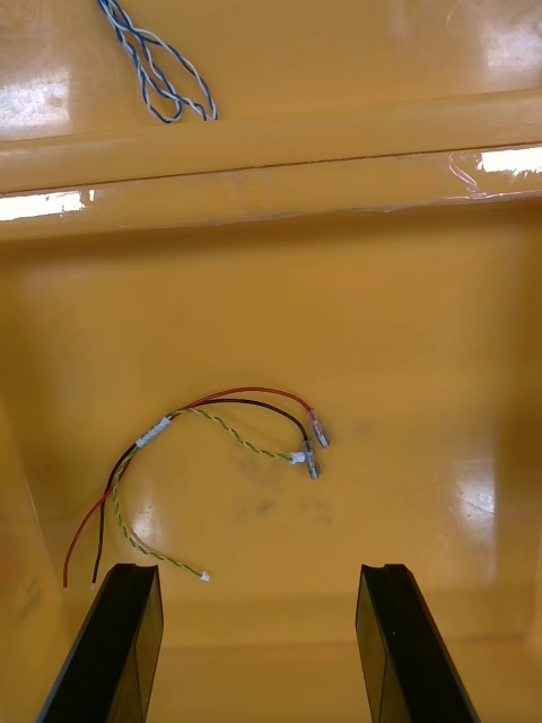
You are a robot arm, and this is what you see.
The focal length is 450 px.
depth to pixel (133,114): 196 millimeters.
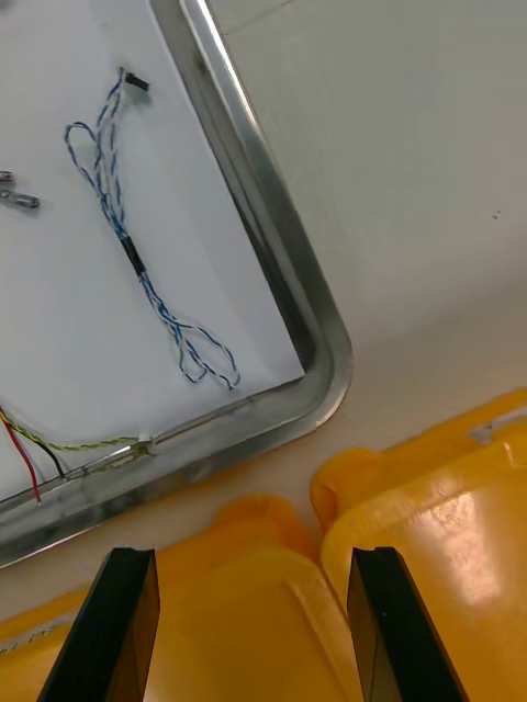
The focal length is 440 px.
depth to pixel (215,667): 268 millimeters.
